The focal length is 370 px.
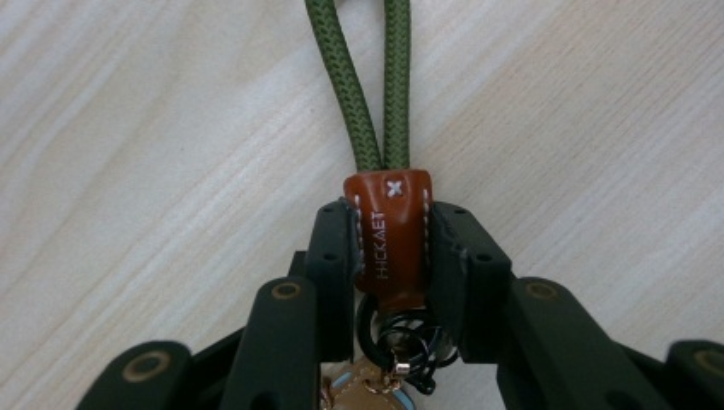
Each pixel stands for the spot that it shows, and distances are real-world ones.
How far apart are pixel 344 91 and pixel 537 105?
0.203ft

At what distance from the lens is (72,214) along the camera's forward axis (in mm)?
113

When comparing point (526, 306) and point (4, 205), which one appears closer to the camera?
point (526, 306)

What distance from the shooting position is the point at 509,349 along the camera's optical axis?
0.07 metres

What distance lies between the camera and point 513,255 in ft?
0.37

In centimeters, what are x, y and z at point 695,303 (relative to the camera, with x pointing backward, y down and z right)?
(-11.3, 3.0, 10.3)

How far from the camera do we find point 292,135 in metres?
0.11

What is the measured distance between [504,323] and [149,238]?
10.3 centimetres

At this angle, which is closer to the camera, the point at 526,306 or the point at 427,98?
the point at 526,306

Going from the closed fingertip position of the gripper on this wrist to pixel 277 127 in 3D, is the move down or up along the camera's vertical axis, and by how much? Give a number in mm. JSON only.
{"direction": "up", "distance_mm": 31}

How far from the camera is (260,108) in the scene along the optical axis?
11.0 cm

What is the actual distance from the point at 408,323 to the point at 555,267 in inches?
2.09

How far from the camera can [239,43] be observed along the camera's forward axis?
109mm

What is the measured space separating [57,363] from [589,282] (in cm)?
16.9

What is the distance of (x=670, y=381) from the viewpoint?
59mm

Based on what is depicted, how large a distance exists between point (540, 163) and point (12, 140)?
0.16 m

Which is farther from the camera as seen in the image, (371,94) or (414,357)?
(371,94)

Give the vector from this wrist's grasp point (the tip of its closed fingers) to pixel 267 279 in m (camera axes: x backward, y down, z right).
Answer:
(0.000, 0.015, -0.039)

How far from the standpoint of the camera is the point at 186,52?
10.9 centimetres

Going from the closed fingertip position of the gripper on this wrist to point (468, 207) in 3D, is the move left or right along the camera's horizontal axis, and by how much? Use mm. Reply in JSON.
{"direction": "right", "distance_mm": 23}

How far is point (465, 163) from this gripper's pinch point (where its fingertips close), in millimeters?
29

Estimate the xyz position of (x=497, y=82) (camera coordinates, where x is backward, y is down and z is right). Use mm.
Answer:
(-109, -36, 40)

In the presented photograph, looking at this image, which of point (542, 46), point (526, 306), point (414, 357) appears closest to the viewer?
point (526, 306)

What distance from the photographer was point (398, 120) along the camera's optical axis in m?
0.09

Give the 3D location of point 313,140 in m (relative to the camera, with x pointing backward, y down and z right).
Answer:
(-0.111, -0.019, -0.015)

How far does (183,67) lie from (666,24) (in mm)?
142

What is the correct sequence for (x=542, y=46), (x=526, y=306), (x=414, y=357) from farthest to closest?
(x=542, y=46), (x=414, y=357), (x=526, y=306)
